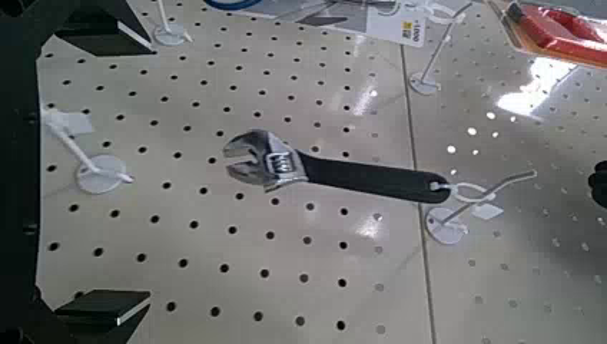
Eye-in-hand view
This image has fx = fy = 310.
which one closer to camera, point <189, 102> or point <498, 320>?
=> Point <498, 320>
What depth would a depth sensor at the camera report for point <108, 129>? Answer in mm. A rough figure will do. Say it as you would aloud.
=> Two hundred sixty millimetres
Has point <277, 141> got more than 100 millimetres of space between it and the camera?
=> Yes
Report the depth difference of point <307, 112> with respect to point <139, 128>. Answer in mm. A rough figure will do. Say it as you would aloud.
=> Forty millimetres
